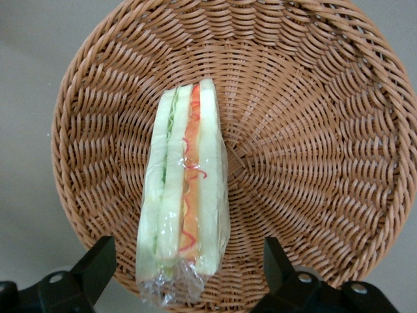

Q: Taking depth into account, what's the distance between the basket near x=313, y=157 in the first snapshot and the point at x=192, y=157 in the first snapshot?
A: 0.122 m.
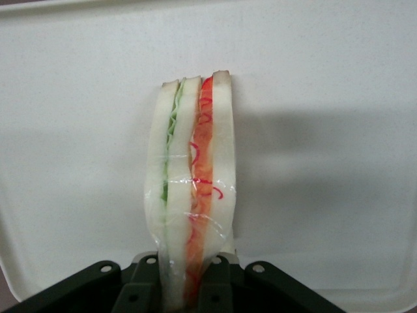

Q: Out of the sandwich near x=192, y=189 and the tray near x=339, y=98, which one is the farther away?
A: The tray.
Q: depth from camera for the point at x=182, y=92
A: 0.163 m.
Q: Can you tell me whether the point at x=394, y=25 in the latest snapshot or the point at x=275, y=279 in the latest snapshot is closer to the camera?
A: The point at x=275, y=279 in the latest snapshot.
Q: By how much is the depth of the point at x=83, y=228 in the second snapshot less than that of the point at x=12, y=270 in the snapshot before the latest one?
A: 0.090 m.
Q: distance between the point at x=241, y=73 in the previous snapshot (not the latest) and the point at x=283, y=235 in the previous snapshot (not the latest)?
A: 0.163 m.
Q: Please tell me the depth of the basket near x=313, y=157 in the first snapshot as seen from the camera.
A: 0.230 m.
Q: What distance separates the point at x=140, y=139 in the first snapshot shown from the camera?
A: 0.248 m.
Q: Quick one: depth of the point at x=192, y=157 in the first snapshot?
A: 0.170 m.
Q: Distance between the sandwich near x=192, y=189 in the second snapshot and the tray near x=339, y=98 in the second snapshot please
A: 0.129 m.
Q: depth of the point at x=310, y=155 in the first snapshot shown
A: 0.229 m.
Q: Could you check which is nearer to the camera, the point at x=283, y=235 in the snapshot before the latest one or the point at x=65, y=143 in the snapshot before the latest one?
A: The point at x=65, y=143 in the snapshot before the latest one.
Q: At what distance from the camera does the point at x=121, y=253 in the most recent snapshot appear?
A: 0.233 m.
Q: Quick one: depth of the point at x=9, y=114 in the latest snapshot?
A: 0.201 m.
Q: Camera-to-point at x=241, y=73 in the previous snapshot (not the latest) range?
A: 0.223 m.
